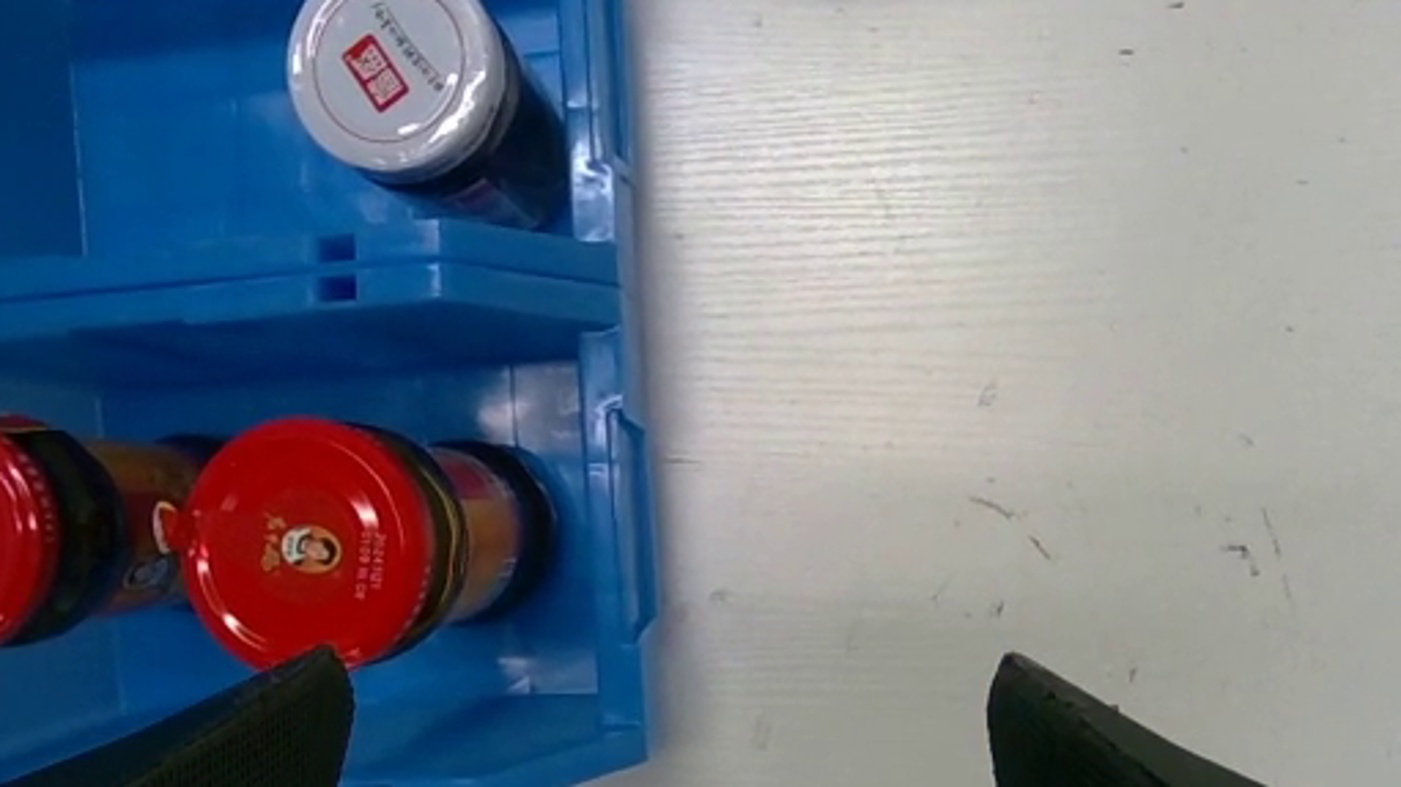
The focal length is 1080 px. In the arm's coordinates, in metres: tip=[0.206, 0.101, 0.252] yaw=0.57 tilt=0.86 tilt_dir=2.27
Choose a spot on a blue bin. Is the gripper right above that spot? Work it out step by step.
Blue bin: pixel (275, 294)
Going straight down, the gripper lands at: (796, 575)
Gap right in the picture: about -0.135 m
Gap up in the picture: about 0.082 m
Picture right, in the arm's axes = (cos(yaw), sin(yaw)) = (cos(0.57), sin(0.57)) = (0.842, 0.540)
Picture up, in the arm's axes = (-sin(yaw), cos(yaw)) = (-0.540, 0.842)
Move = gap right * picture right + gap up * picture up = -0.135 * (0.842, 0.540) + 0.082 * (-0.540, 0.842) = (-0.158, -0.004) m
Target = tip + move = (0.206, 0.101) + (-0.158, -0.004) = (0.048, 0.097) m
Distance to move = sqrt((-0.158)^2 + (-0.004)^2) = 0.158 m
Lined up (within 0.02 m)? 0.158 >= 0.02, so no
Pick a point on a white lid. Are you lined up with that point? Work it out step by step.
White lid: pixel (396, 47)
Going straight down, the gripper lands at: (796, 575)
Gap right in the picture: about -0.105 m
Gap up in the picture: about 0.153 m
Picture right, in the arm's axes = (cos(yaw), sin(yaw)) = (cos(0.57), sin(0.57)) = (0.842, 0.540)
Picture up, in the arm's axes = (-sin(yaw), cos(yaw)) = (-0.540, 0.842)
Move = gap right * picture right + gap up * picture up = -0.105 * (0.842, 0.540) + 0.153 * (-0.540, 0.842) = (-0.171, 0.072) m
Target = tip + move = (0.206, 0.101) + (-0.171, 0.072) = (0.035, 0.173) m
Distance to move = sqrt((-0.171)^2 + 0.072^2) = 0.186 m
Lined up (within 0.02 m)? 0.186 >= 0.02, so no
